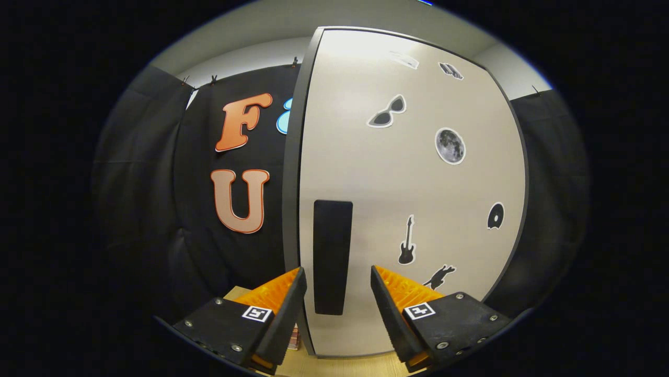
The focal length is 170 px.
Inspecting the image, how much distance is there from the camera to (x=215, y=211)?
68.3cm

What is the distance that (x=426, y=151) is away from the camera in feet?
0.525

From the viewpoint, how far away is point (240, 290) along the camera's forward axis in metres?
0.640

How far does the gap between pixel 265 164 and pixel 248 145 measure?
14.4 centimetres

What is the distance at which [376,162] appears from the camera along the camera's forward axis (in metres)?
0.162

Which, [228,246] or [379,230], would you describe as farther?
[228,246]

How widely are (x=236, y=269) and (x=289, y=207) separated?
0.911m

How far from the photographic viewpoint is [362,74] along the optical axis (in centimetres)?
15.5

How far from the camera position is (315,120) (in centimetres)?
16.0

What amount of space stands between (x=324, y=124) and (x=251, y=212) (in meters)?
0.677

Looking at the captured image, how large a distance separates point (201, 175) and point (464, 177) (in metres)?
1.008

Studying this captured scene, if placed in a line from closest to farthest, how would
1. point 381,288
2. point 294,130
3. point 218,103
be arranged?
point 381,288 → point 294,130 → point 218,103

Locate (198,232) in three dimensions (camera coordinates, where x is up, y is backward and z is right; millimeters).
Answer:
(-250, -661, -767)

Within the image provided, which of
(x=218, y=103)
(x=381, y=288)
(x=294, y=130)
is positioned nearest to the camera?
(x=381, y=288)

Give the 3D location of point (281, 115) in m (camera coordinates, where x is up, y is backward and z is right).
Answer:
(0.408, -0.678, -0.259)

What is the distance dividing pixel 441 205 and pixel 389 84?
0.176 meters

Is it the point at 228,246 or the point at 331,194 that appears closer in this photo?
the point at 331,194

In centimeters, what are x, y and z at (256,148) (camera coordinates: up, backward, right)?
(22.5, -67.5, -36.6)

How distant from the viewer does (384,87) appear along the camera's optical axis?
6.15 inches

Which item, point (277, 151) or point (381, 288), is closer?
point (381, 288)

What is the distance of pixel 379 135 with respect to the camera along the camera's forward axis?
0.526 ft

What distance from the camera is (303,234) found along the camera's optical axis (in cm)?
16.4

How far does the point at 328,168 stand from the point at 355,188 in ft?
0.113
